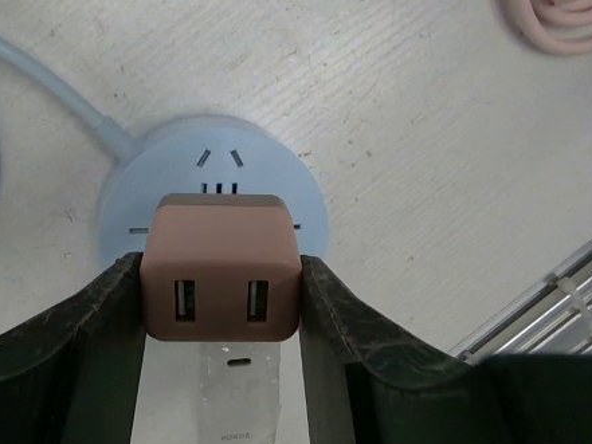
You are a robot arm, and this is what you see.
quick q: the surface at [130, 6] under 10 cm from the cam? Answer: Nope
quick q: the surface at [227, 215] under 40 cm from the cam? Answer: Yep
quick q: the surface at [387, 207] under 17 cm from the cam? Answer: Nope
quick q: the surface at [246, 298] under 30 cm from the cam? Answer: Yep
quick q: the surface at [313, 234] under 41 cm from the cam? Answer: Yep
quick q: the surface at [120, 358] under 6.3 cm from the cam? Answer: Nope
